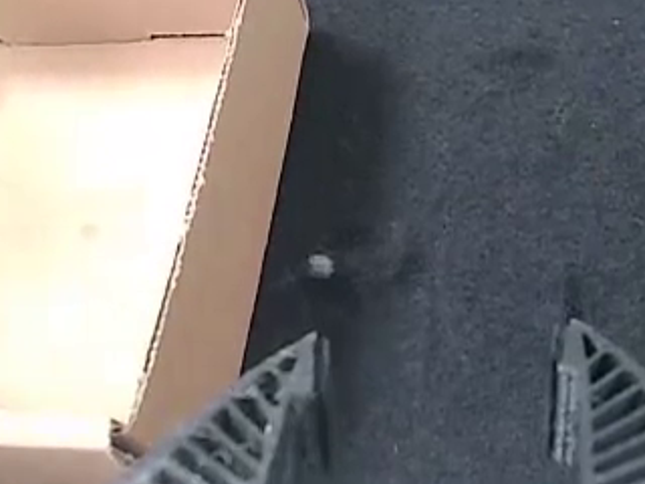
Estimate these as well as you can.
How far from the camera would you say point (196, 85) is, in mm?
It's 304 mm away.
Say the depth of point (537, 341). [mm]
The camera is 230 mm from point (537, 341).
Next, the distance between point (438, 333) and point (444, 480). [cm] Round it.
Best guess: 4 cm.
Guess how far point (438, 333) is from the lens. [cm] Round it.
It's roughly 24 cm from the lens.
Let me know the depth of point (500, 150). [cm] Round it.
Estimated at 27 cm.
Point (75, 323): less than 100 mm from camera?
no
